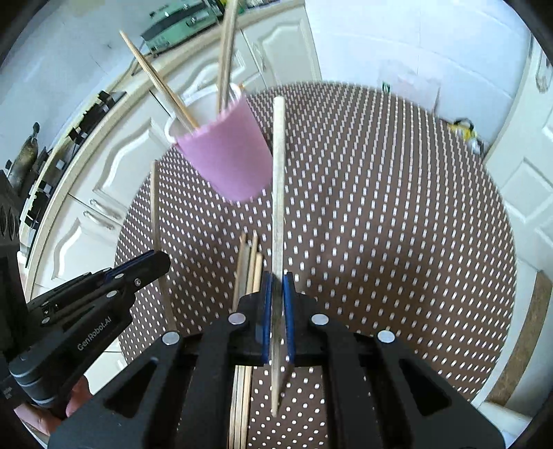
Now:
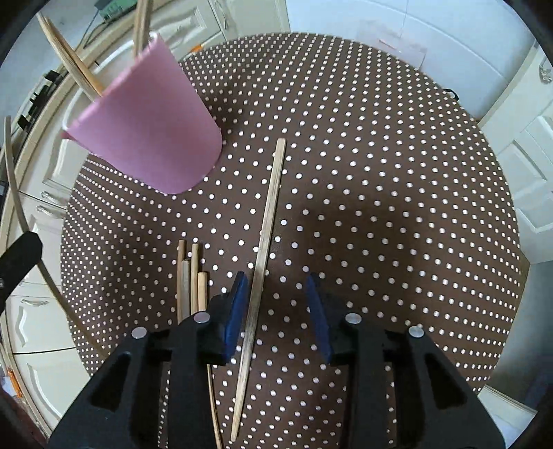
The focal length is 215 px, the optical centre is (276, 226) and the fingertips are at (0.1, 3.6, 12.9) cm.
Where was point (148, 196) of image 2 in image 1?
[218, 204]
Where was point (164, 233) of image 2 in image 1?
[230, 230]
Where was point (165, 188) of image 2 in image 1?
[235, 195]
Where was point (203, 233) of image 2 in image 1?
[261, 229]
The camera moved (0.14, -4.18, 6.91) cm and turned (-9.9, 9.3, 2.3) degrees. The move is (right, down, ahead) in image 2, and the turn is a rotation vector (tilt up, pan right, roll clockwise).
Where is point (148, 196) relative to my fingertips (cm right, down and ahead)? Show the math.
In image 1: (218, 204)
Lens distortion: too large to triangulate
Depth by eye ≈ 17.7 cm
Right of the camera ≈ -12.2 cm
Down from the camera ≈ -2.8 cm
From the fingertips = (right, down, depth) - fingertips = (-12.2, -2.8, 17.7) - (0.1, 3.6, 12.9) = (-12.3, -6.4, 4.8) cm
If I closed now, would that point be between the fingertips? no
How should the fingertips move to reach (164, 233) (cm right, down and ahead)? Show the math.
In image 1: (230, 230)
Lens distortion: large, but it has little effect on this depth
Corrected for the turn = (230, 230) rotated by (9.9, -9.3, -2.3) degrees = (190, 194)
Disparity in y = 194 - 233 = -39 px
Pixels from centre = 194 - 226 = -32 px
Depth = (focal length × move down - pixels from centre × move ahead) / disparity = (215 × (-4.18) - (-32) × 6.91) / (-39) = (-898.7 - (-221.12)) / (-39) = -677.58 / (-39) = 17.4 cm
Right of the camera ≈ -10.1 cm
Down from the camera ≈ 0.7 cm
From the fingertips = (right, down, depth) - fingertips = (-10.1, 0.7, 17.4) - (0.1, 3.6, 12.9) = (-10.2, -2.9, 4.5) cm
If I closed now, would that point be between the fingertips? no
